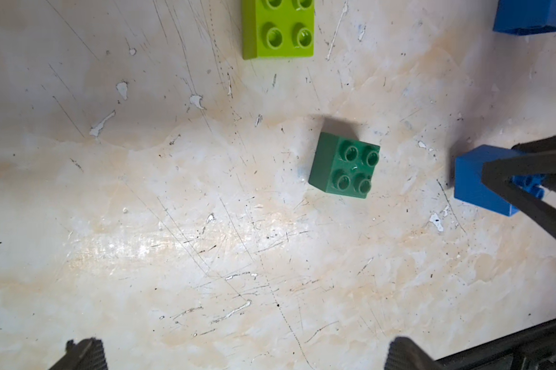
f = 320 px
Can you estimate how wide the dark green square brick at [344, 166] actually is in mm? Number only.

36

Give me the depth of the dark green square brick at [344, 166]. (in mm) Number only.

186

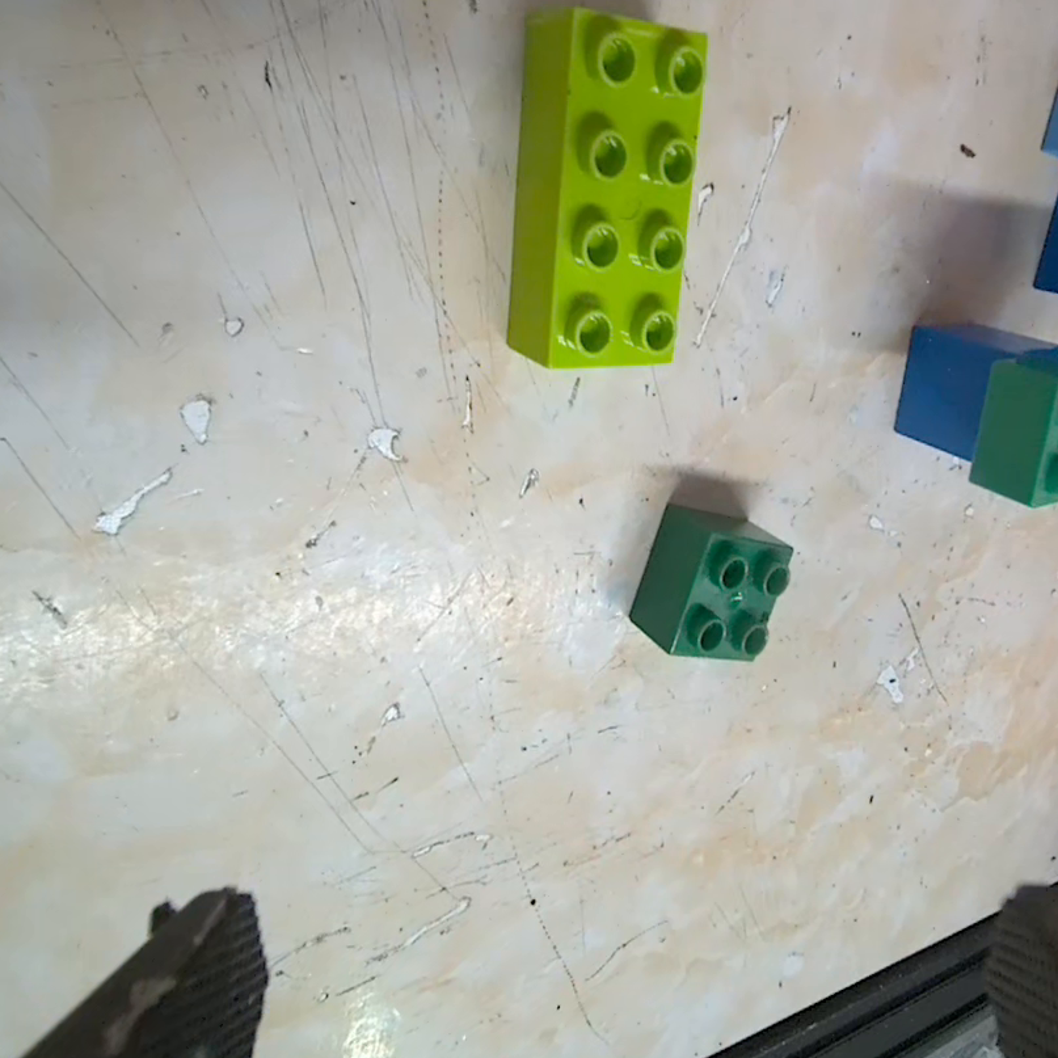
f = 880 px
Can you estimate how wide the lime oblong brick at [607, 189] actually is in mm? Number only.

36

Give me the depth of the small dark green brick at [709, 586]. (in mm) Number only.

220

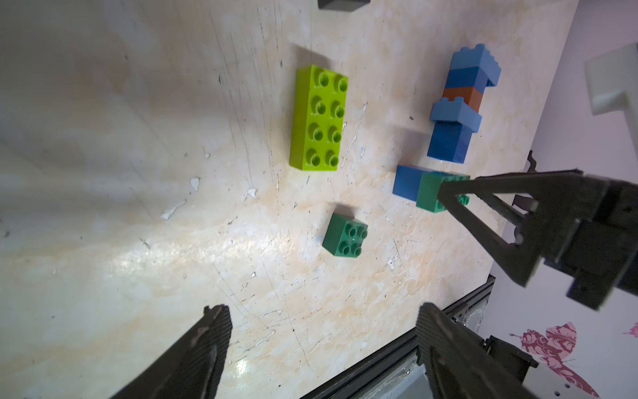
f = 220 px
Give me the depth of the lime oblong brick at [319, 117]. (in mm) Number only.

149

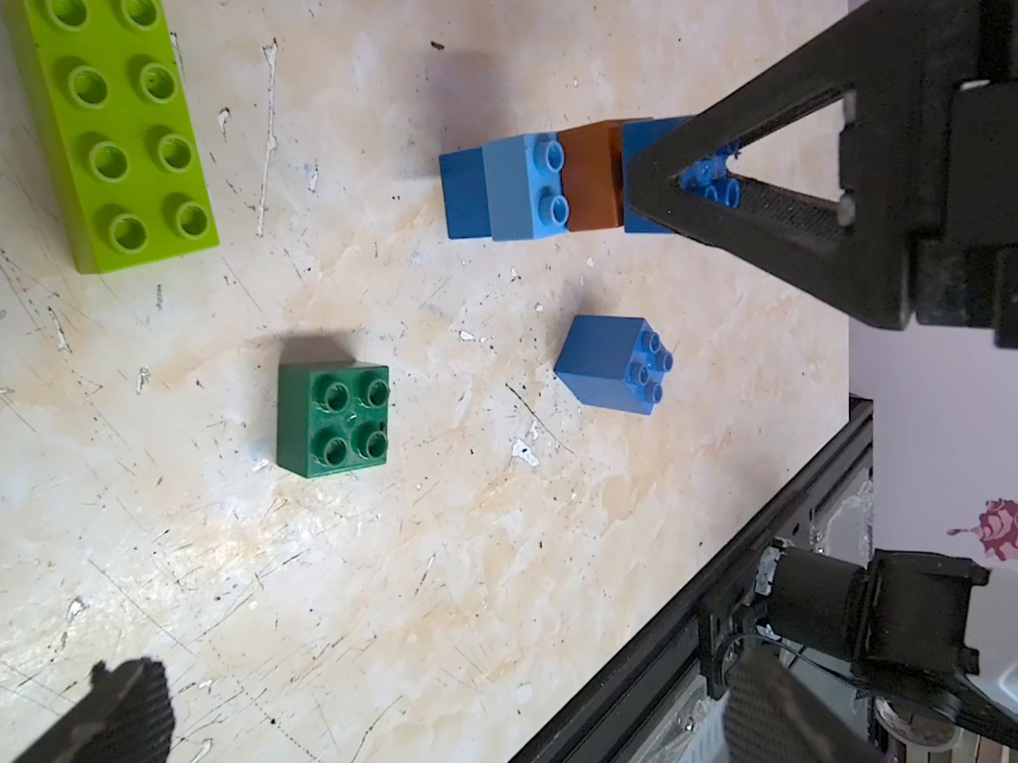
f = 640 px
Give me the depth of the blue square at [615, 376]. (in mm) Number only.

290

